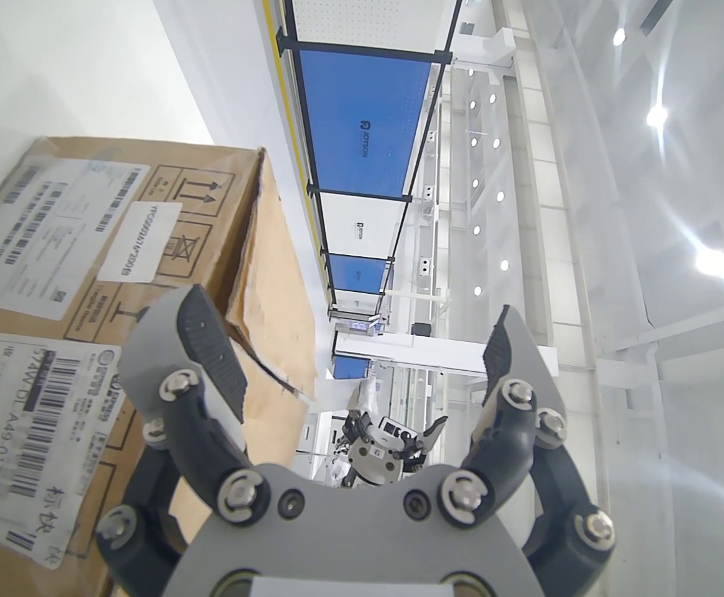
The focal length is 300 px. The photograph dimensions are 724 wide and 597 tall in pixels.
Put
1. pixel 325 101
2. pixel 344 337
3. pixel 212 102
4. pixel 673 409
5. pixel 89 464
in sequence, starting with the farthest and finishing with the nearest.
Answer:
1. pixel 344 337
2. pixel 673 409
3. pixel 325 101
4. pixel 212 102
5. pixel 89 464

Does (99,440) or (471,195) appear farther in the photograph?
(471,195)

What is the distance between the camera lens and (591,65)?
4376mm

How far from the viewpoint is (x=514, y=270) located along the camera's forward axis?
5.77m

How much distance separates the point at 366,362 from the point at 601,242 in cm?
478.6

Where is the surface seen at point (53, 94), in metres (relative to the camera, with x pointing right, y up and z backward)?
(-0.217, 0.143, -0.183)

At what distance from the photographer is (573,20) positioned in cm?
460.6

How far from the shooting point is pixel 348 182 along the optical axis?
3065mm

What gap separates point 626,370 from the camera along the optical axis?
3.98 m

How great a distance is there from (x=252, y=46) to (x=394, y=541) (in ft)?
7.27

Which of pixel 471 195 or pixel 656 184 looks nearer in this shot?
pixel 656 184

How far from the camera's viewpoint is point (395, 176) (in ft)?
9.60

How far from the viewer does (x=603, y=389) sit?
14.260ft

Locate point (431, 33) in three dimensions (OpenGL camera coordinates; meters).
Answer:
(0.427, 1.649, -1.764)

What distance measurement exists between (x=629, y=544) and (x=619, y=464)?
101.4cm

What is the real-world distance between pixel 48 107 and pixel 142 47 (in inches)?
4.79

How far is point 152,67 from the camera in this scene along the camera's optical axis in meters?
0.27

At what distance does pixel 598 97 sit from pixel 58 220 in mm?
6417

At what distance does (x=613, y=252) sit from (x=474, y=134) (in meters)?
4.22

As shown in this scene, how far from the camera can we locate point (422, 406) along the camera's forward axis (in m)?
7.24

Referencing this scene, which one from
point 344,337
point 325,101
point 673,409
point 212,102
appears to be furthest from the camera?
point 344,337

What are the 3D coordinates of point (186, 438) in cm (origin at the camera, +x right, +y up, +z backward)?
(-4.2, -3.3, -6.8)

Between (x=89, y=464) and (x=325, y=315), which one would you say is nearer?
(x=89, y=464)
